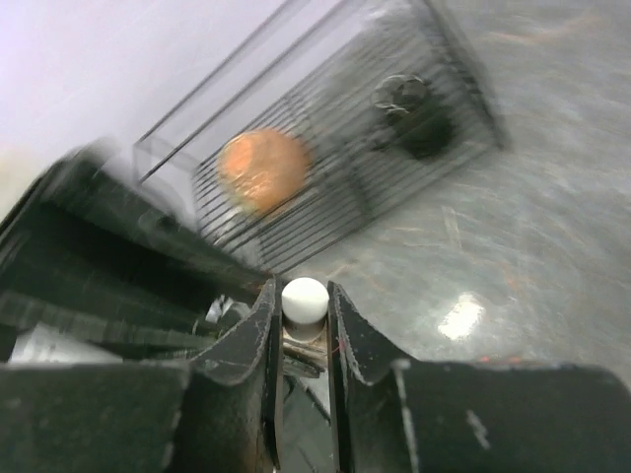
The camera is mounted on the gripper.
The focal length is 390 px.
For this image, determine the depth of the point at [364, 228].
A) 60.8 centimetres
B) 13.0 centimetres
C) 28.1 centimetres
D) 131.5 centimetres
A)
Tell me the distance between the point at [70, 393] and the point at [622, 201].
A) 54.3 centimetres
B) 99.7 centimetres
A)
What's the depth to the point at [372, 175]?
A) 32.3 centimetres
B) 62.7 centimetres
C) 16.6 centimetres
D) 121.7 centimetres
B)
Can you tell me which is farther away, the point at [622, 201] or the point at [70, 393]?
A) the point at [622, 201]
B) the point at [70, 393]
A)
